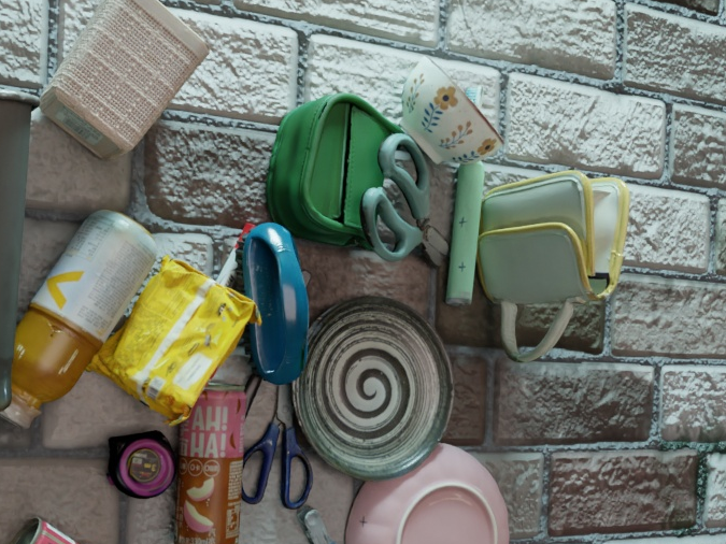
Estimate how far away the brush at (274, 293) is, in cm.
86.6
